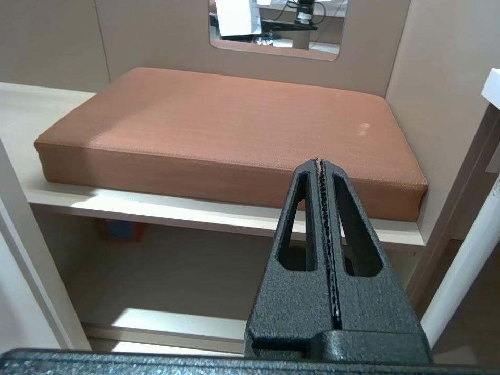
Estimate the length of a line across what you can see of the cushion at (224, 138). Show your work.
Real size ≈ 65.0 cm
Edge pixels: (59, 120), (416, 160)
Size in pixels = √((416 - 59)² + (160 - 120)²) = 359 px
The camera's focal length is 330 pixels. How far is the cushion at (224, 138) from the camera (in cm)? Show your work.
Distance from the camera = focal length · real size / size in pixels = 330 · 65.0 / 359 = 59.7 cm
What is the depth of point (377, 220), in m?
0.603
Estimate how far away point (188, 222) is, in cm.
55.8
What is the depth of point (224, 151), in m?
0.563
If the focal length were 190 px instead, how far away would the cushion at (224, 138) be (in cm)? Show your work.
Distance from the camera = focal length · real size / size in pixels = 190 · 65.0 / 359 = 34.4 cm
